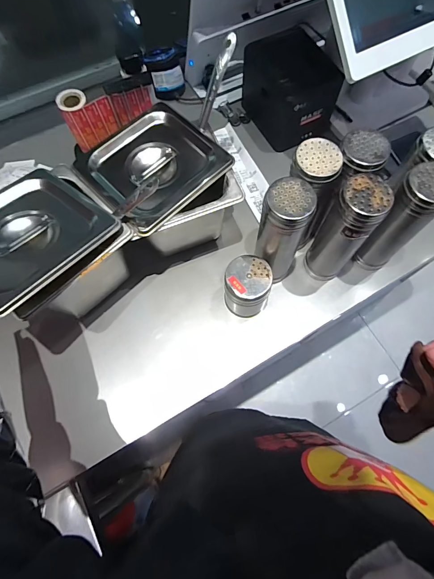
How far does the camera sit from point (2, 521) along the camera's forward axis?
269 mm

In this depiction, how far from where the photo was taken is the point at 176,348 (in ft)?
1.806

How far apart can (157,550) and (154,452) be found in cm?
97.8

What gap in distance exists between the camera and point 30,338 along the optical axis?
54.9 cm

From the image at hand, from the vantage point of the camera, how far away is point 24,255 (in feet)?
1.339

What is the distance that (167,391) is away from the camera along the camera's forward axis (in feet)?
1.752

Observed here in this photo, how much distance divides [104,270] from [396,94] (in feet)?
2.268

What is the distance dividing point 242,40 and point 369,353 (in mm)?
1203

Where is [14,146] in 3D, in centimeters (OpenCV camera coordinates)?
(-39.7, -28.2, 67.4)

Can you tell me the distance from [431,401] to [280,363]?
37.29 inches

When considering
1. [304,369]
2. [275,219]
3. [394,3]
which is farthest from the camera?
[304,369]

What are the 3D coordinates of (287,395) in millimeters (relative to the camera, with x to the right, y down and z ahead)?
(274, 411, 1300)

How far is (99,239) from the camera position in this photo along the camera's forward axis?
424 millimetres

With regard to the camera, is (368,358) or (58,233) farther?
(368,358)

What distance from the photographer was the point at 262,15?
1.998ft

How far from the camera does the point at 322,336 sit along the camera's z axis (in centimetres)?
137.5

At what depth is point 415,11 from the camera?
1.580 ft

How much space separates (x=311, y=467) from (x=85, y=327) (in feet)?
1.326

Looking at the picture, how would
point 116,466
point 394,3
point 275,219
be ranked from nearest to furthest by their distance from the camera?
1. point 275,219
2. point 394,3
3. point 116,466

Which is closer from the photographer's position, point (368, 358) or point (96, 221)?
point (96, 221)

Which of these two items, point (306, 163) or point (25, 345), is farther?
point (25, 345)

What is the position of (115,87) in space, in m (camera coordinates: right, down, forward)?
(-0.157, -0.315, 0.526)

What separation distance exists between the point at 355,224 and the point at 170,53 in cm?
52.7
